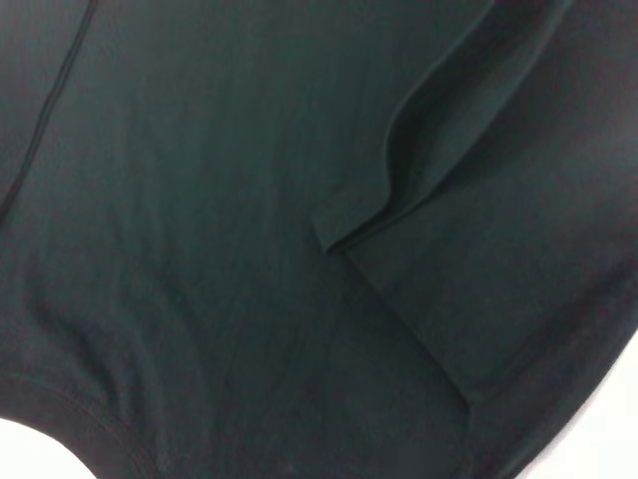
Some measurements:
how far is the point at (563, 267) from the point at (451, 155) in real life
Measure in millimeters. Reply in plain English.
Straight-line distance, the point at (451, 155) to the point at (563, 267): 61 mm.
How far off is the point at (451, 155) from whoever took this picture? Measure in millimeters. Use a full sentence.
The distance between the lens and the point at (451, 155) is 240 mm.
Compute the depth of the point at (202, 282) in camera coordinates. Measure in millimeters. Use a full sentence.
The camera is separated from the point at (202, 282) by 289 mm.
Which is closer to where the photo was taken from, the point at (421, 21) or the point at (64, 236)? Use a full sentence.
Out of the point at (421, 21) and the point at (64, 236), closest to the camera is the point at (421, 21).
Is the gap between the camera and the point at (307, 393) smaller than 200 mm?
no
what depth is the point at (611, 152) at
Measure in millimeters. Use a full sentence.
The point at (611, 152) appears at a camera distance of 218 mm.
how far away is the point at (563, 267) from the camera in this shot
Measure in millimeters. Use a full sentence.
The distance from the camera to the point at (563, 267) is 218 mm.
